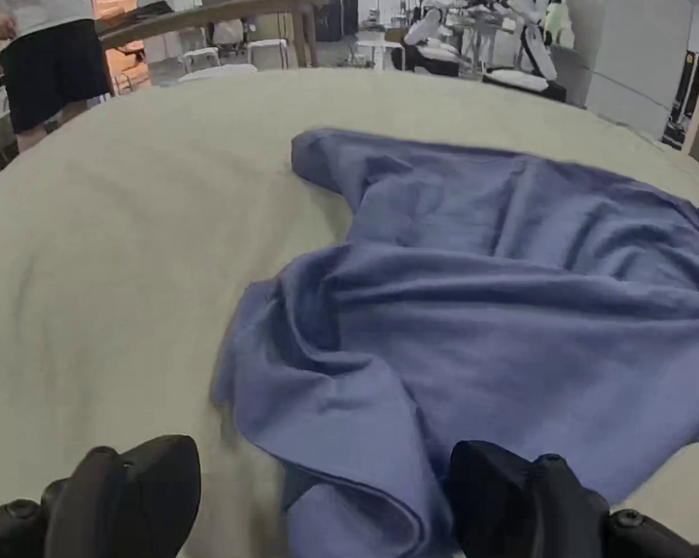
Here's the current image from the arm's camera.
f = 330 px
Is the spot at pixel (143, 399) further away from the camera than the spot at pixel (423, 29)? Write 1 for yes and 0 for no.
0

Tell me the distance between the camera and the spot at pixel (312, 40).
177.2 cm

Along the viewing direction, how far away is the spot at pixel (156, 285)?
17.8 cm

Pick the nearer of the spot at pixel (488, 227) and the spot at pixel (187, 44).
the spot at pixel (488, 227)

does the spot at pixel (592, 290) exceed 30 cm in distance from the camera
Write 1 for yes and 0 for no.
0

Please determine how far apart the spot at pixel (187, 44) and the spot at pixel (488, 227) are.
696.3 cm

